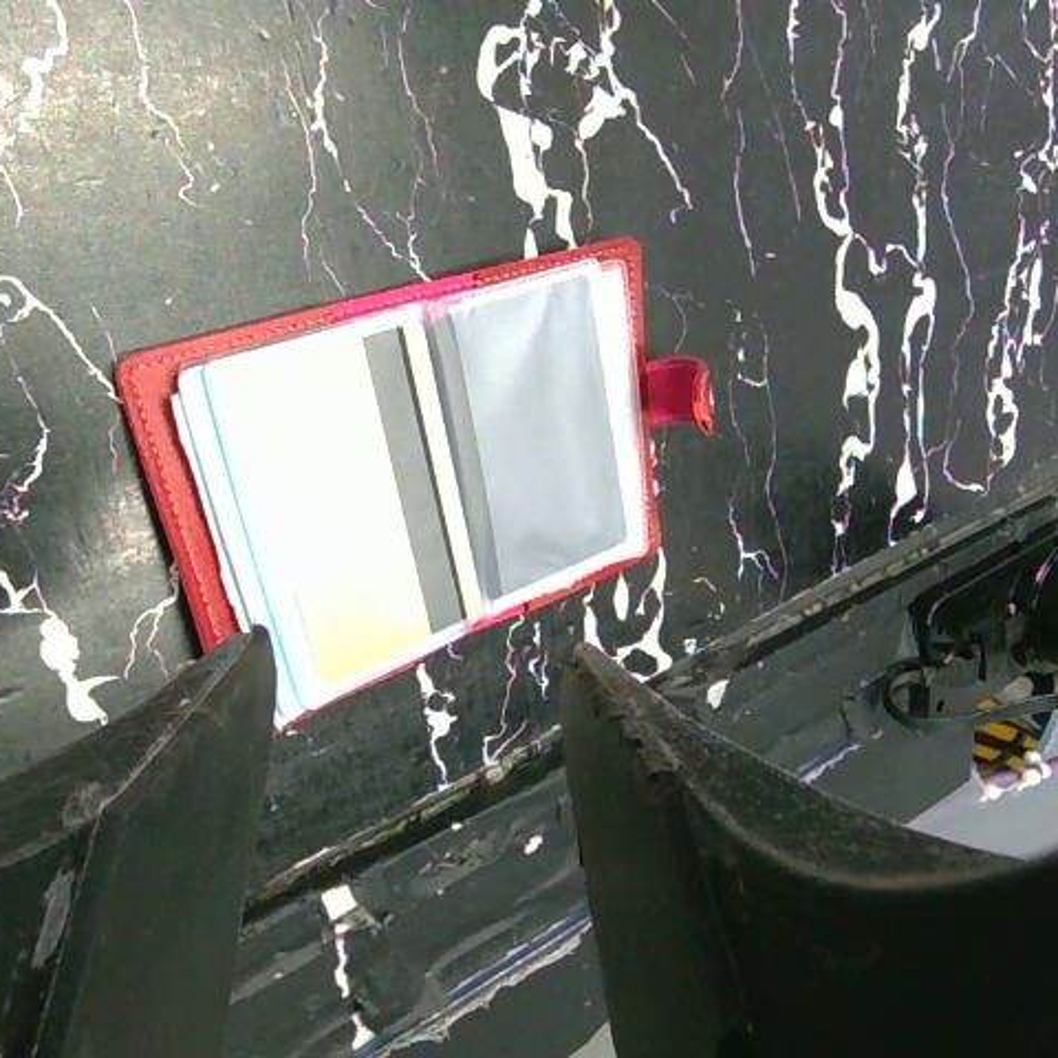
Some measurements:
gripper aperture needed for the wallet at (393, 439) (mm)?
My estimate is 99 mm.
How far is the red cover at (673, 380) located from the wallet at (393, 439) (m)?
Just about 0.100 m.
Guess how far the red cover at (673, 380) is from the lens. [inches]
That's 11.8 in.
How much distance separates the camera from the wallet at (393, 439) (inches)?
Around 10.0 in.
